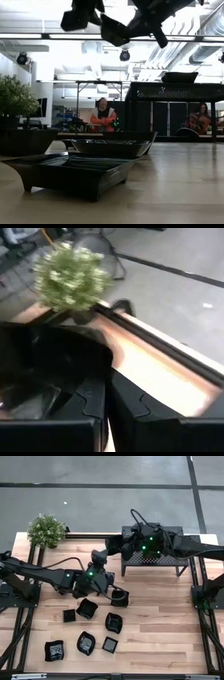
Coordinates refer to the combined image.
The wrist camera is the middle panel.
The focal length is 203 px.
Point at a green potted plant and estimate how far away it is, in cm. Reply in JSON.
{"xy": [70, 274], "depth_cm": 44.8}
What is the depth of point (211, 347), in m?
1.32
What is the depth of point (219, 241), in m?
2.13
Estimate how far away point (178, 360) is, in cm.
41.9
